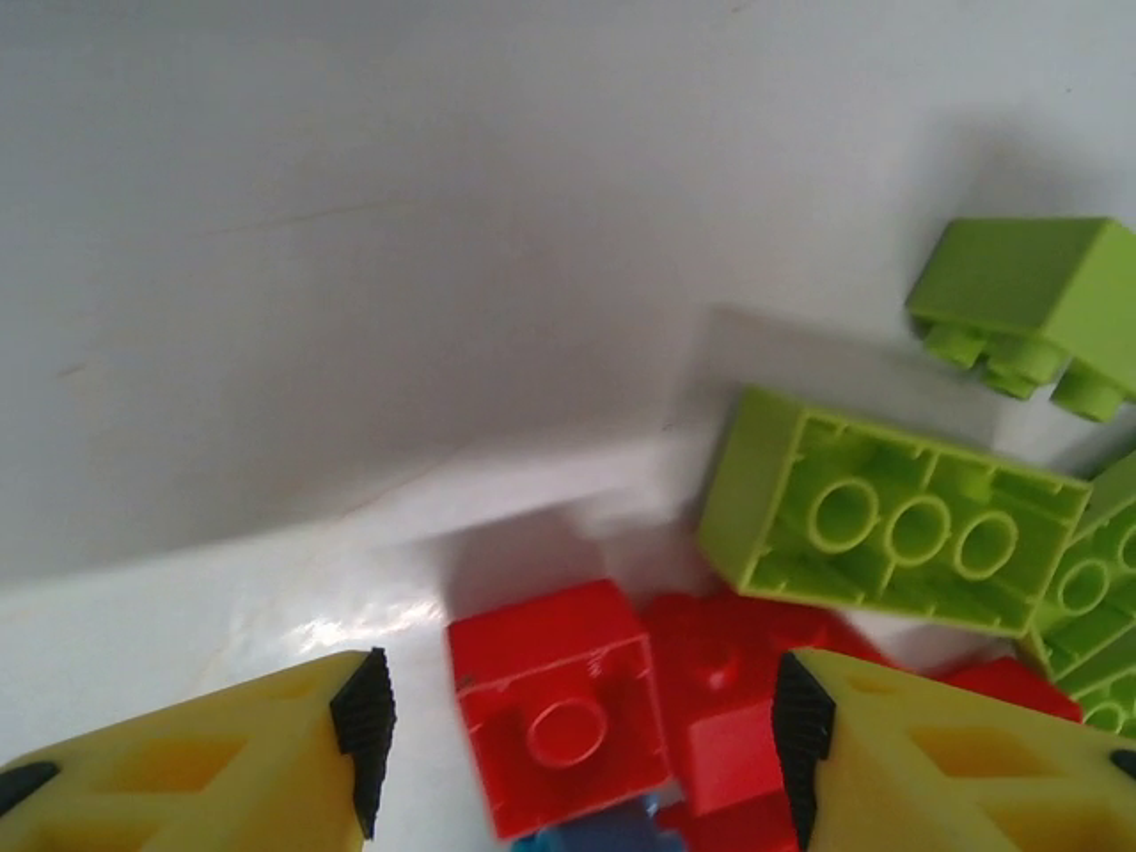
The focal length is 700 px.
If the image were mirrored left-to-right, which side would the small red brick located at column 560, row 719 be on relative to the long lime green brick located at column 893, row 533, left or right?
Answer: right
Looking at a transparency of this image from the side where it reads correctly, is the long lime green brick located at column 893, row 533 to the left or right?
Answer: right
